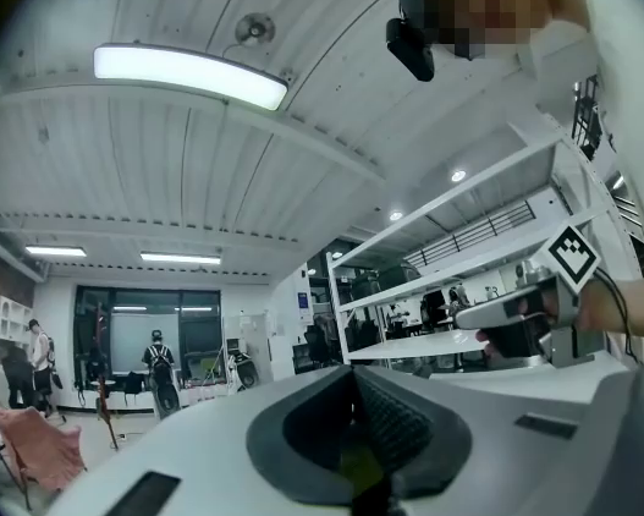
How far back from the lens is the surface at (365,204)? 229 centimetres.
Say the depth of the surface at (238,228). 275 centimetres.
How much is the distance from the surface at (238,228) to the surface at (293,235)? 91 centimetres.
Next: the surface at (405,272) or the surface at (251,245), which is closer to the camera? The surface at (405,272).
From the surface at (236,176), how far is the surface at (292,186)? 65 centimetres.
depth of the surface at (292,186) 218 centimetres.
